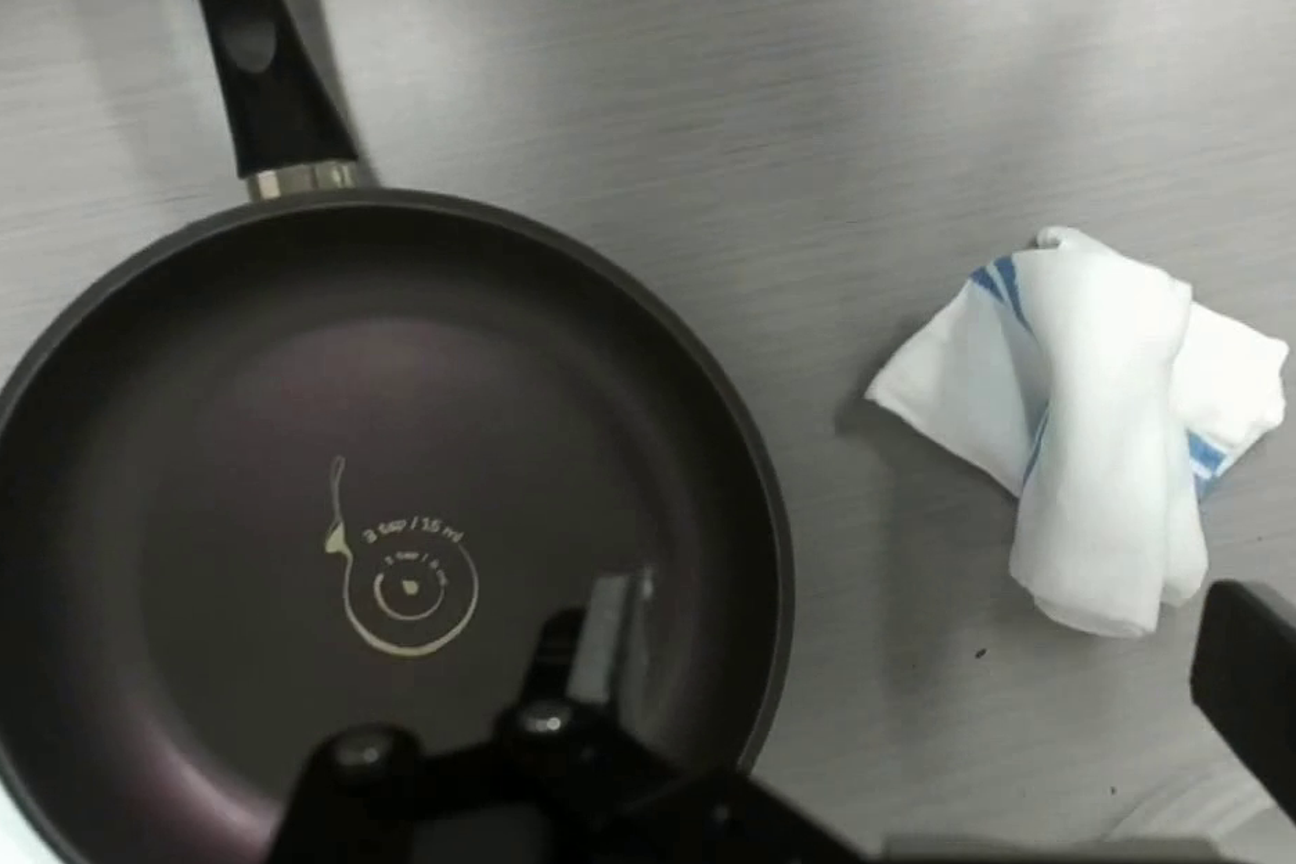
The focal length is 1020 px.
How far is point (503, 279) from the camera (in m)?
0.419
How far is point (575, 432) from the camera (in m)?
0.444
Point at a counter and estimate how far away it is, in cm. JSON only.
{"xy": [807, 208], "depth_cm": 44.8}
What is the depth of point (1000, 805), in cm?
49.3
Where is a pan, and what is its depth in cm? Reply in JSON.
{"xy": [378, 443], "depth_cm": 43.5}
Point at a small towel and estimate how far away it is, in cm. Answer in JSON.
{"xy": [1105, 436], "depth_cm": 39.9}
